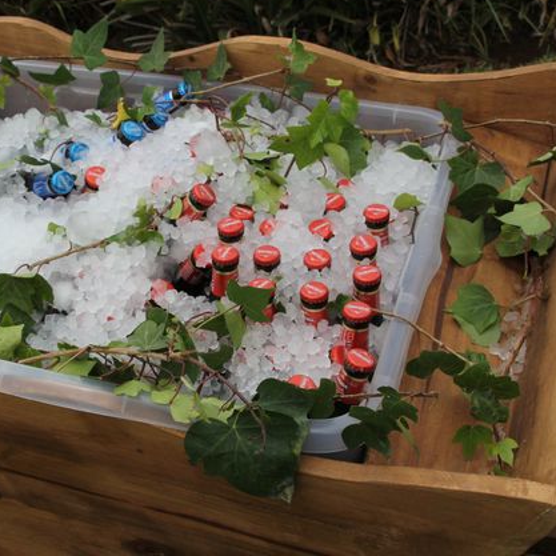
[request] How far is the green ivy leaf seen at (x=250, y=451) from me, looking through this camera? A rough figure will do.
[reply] 46 inches from the camera.
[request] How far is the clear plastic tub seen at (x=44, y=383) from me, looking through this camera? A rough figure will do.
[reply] 50 inches from the camera.
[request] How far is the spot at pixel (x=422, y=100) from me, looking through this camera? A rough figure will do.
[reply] 59 inches from the camera.
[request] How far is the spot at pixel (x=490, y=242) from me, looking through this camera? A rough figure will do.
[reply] 56 inches from the camera.
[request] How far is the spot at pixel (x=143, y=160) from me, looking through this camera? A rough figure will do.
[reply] 58 inches from the camera.
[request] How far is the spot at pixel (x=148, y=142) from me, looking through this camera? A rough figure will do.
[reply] 59 inches from the camera.
